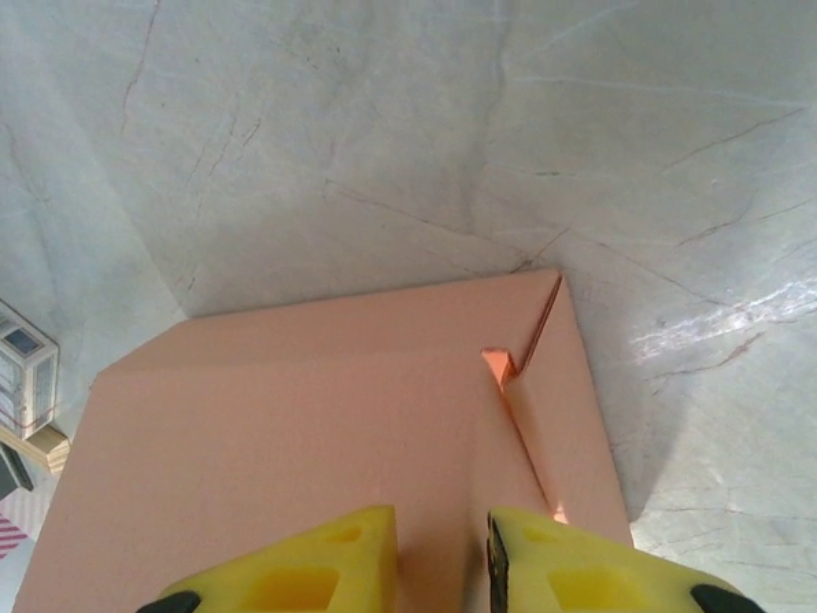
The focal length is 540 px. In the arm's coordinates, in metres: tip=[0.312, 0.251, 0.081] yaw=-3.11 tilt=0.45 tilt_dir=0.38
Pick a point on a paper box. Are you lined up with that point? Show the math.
Paper box: at (440, 401)
Going straight down, the gripper lands at: (440, 534)
Offset right in the picture ≈ -0.010 m
Offset up in the picture ≈ 0.011 m
Picture right, in the arm's axes = (cos(yaw), sin(yaw)) = (cos(-3.11), sin(-3.11)) = (-1.000, -0.032)
Picture up, in the arm's axes = (-sin(yaw), cos(yaw)) = (0.032, -1.000)
Move = offset right × picture right + offset up × picture up = -0.010 × (-1.000, -0.032) + 0.011 × (0.032, -1.000) = (0.010, -0.011) m
Target = tip + move = (0.312, 0.251) + (0.010, -0.011) = (0.322, 0.240) m
Distance to move = √(0.010² + (-0.011)²) = 0.015 m
Lined up (within 0.02 m)? 0.015 < 0.02, so yes
